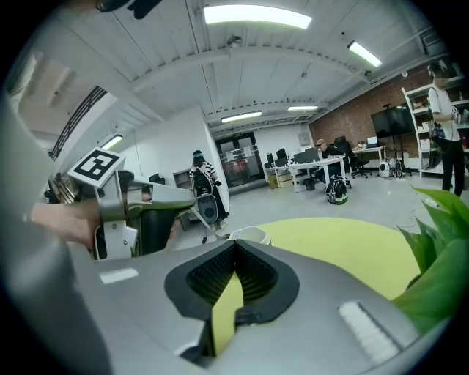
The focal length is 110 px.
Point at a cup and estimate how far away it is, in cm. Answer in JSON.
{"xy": [249, 234], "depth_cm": 26.3}
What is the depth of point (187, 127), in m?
2.32
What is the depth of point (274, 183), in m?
3.80
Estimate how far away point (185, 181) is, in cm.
231.2
